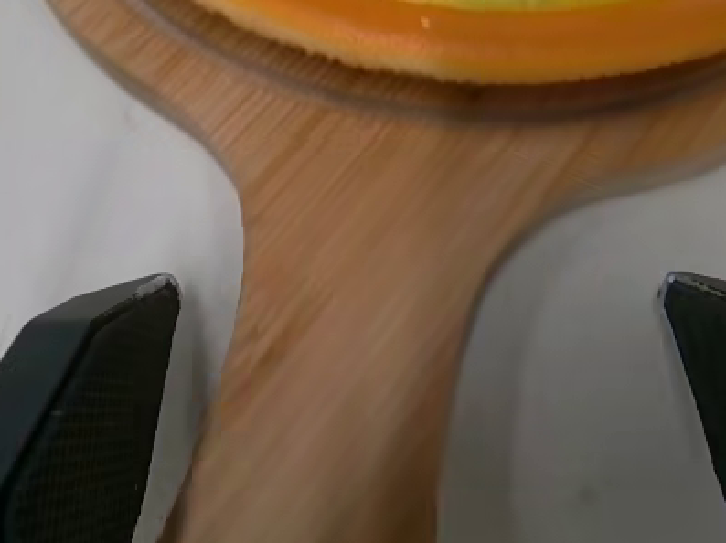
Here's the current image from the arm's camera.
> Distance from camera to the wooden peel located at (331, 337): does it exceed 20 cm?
Nope.
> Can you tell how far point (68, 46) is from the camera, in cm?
About 12.9 cm.
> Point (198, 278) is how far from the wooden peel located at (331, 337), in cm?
About 2.6 cm.
